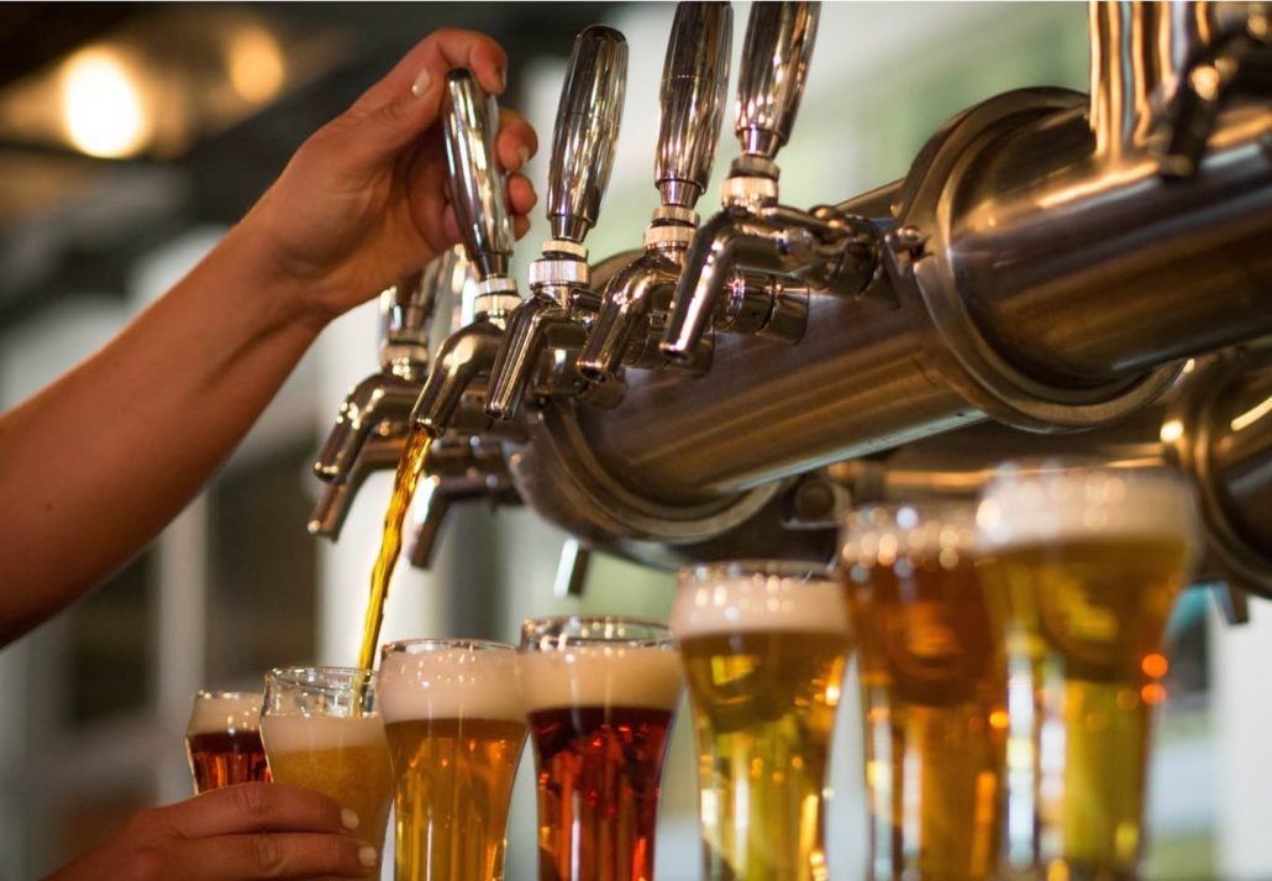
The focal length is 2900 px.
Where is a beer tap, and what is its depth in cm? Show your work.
Location: (569, 220)
Opposite edges: (513, 415), (611, 30)
Size in the image = √((611 − 513)² + (415 − 30)²) = 397 px
Real size ≈ 17.5 cm
Distance from the camera = focal length × real size / size in the image = 2900 × 17.5 / 397 = 127.8 cm
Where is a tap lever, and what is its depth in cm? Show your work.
Location: (478, 187)
Opposite edges: (458, 68), (499, 309)
Size in the image = √((499 − 458)² + (309 − 68)²) = 244 px
Real size ≈ 11.3 cm
Distance from the camera = focal length × real size / size in the image = 2900 × 11.3 / 244 = 134.3 cm
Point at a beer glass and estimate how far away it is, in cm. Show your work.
Location: (331, 740)
Opposite edges: (287, 667), (383, 844)
Size in the image = √((383 − 287)² + (844 − 667)²) = 201 px
Real size ≈ 8.8 cm
Distance from the camera = focal length × real size / size in the image = 2900 × 8.8 / 201 = 127.0 cm
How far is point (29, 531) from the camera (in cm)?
161.3
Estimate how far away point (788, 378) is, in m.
1.219
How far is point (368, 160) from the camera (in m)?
1.440
